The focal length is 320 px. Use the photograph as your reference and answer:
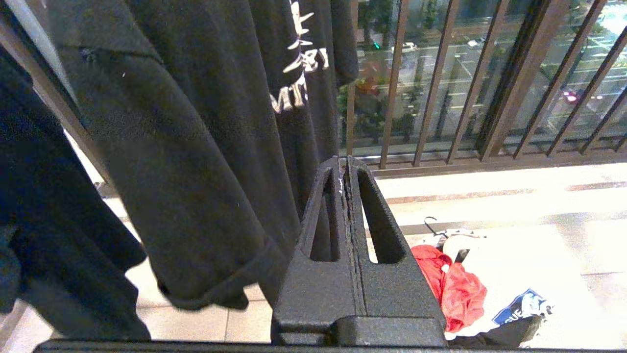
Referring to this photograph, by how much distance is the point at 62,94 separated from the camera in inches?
39.68

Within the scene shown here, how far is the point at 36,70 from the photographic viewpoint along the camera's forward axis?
0.923m

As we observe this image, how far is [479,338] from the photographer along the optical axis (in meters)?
0.824

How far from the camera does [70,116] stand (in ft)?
3.442
